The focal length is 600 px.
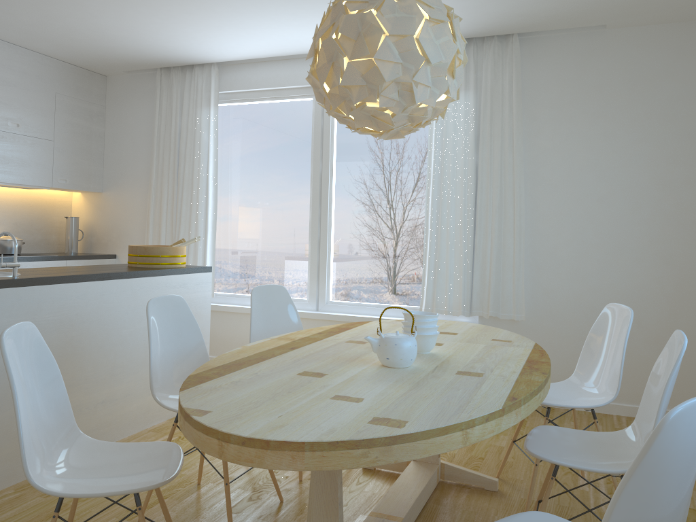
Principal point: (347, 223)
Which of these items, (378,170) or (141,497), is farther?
(378,170)

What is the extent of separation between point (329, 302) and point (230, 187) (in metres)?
1.41

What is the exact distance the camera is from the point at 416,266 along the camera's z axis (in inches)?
190

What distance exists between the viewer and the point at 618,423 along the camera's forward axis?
3.96 metres

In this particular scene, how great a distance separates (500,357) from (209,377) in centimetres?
114

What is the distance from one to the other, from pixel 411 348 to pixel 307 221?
3160 mm

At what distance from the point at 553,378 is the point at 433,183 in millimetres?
1663

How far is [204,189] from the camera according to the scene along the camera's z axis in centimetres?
543

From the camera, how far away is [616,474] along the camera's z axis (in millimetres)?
1953

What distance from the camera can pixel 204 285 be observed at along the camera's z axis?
414 centimetres

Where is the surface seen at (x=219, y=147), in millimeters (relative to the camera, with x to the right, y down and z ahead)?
(-1187, -693, 5543)

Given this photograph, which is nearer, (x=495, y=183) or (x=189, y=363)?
(x=189, y=363)

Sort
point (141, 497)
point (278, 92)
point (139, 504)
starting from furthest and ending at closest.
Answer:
point (278, 92), point (141, 497), point (139, 504)

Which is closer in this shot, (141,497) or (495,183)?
(141,497)

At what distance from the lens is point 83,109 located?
5682 mm

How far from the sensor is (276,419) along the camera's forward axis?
1499mm

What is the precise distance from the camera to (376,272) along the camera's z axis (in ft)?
16.2

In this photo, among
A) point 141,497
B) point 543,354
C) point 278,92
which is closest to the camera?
point 543,354

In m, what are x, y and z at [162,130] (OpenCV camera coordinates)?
(-1.73, -0.86, 5.60)

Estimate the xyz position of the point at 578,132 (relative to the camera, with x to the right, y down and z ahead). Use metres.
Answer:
(1.65, -0.65, 4.31)

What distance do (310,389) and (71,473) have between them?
0.76 metres

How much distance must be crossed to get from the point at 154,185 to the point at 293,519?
3831mm

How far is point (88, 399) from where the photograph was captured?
3.18m
